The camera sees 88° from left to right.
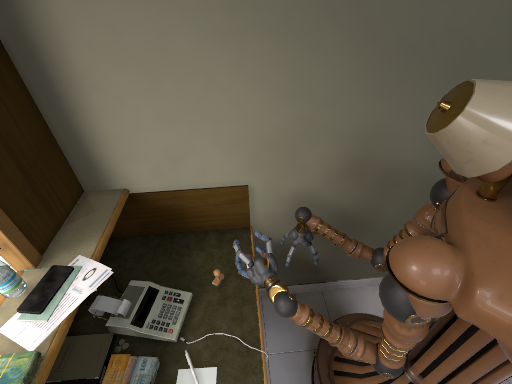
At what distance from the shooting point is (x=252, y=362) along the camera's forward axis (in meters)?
0.971

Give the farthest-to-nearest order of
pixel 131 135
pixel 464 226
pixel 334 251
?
pixel 334 251, pixel 131 135, pixel 464 226

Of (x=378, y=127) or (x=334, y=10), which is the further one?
(x=378, y=127)

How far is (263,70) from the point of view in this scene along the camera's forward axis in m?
0.987

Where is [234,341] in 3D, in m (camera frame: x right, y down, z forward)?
(-0.083, 0.575, 1.028)

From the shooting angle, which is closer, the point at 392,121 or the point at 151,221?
the point at 392,121

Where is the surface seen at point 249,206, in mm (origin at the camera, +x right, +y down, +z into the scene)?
(-34, 77, 1410)

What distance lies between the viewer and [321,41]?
37.09 inches

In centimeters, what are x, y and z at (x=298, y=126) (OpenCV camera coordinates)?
(18.2, -28.0, 114.2)

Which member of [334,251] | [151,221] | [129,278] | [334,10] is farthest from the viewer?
[334,251]

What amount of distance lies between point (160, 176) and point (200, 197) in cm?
21.3

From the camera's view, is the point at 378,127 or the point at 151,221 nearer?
the point at 378,127

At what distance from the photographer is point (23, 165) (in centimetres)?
91.3

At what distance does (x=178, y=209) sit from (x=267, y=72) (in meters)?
0.783

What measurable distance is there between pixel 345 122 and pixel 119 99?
2.994ft

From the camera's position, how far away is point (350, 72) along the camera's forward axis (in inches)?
40.07

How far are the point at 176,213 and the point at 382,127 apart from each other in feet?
3.495

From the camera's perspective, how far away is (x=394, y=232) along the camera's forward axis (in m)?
1.648

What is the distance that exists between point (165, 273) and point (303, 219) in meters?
0.704

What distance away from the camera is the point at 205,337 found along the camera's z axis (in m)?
1.042

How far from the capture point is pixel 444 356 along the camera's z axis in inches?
30.88

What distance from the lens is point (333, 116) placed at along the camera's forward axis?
44.34 inches

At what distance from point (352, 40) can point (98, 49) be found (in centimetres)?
87.7
